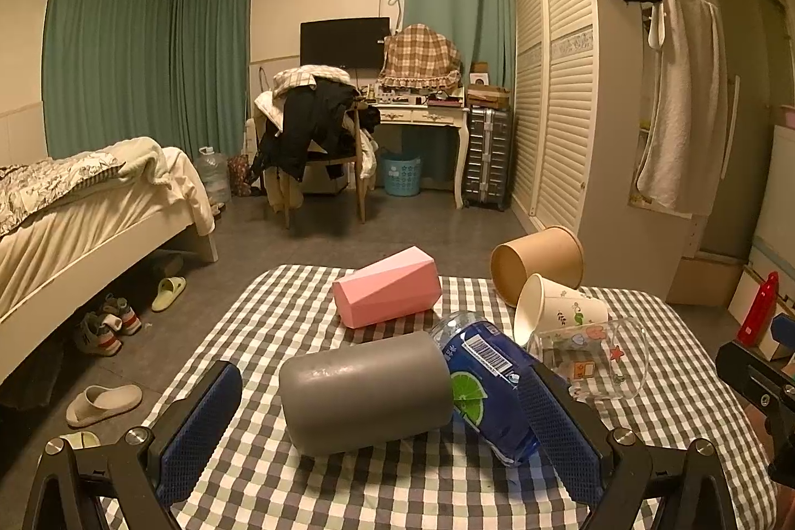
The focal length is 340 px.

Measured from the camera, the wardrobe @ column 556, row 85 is 141 cm away.
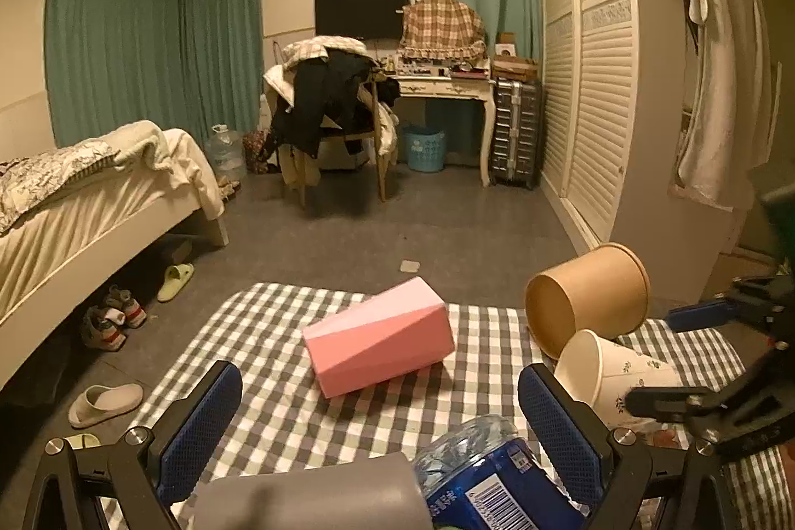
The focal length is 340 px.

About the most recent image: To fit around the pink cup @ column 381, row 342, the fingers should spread 6 cm.
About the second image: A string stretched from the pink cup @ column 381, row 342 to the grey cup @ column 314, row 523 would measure 13 cm.
